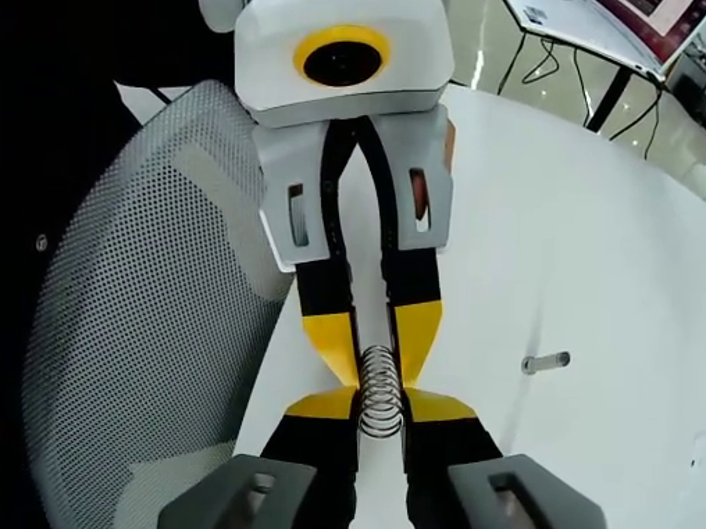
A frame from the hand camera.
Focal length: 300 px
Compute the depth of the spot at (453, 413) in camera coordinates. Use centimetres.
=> 8.2 centimetres
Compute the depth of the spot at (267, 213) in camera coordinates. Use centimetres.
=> 11.2 centimetres
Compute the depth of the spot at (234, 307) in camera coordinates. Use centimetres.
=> 24.1 centimetres
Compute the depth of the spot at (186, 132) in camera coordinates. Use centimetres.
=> 17.2 centimetres
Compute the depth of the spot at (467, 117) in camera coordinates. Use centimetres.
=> 35.3 centimetres
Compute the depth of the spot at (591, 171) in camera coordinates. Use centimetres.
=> 30.3 centimetres
